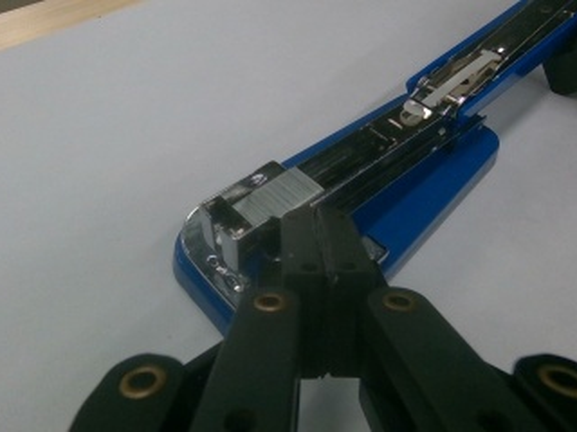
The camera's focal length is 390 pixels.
Which is farther out, the spot at pixel (141, 162) or the stapler at pixel (397, 189)? Use a full sentence.
Checking the spot at pixel (141, 162) against the stapler at pixel (397, 189), the farther from the camera turns out to be the spot at pixel (141, 162).
At what distance from the camera does the spot at pixel (341, 56) appear, in m? Use a full sentence.
The spot at pixel (341, 56) is at a depth of 0.21 m.
Is the spot at pixel (357, 380) or is the spot at pixel (260, 229) the farther one from the camera? Use a full sentence.
Seen from the camera, of the spot at pixel (357, 380) and the spot at pixel (260, 229) the further one is the spot at pixel (357, 380).
please estimate depth for the spot at pixel (73, 69)
[m] Use a full sentence.
The depth of the spot at pixel (73, 69) is 0.20 m.
What's the distance between the spot at pixel (265, 62) and the stapler at pixel (397, 189), in m? Use a full sentence.
The stapler at pixel (397, 189) lies at a distance from the spot at pixel (265, 62) of about 0.12 m.
is the camera less than 0.4 m away from the spot at pixel (217, 87)
yes
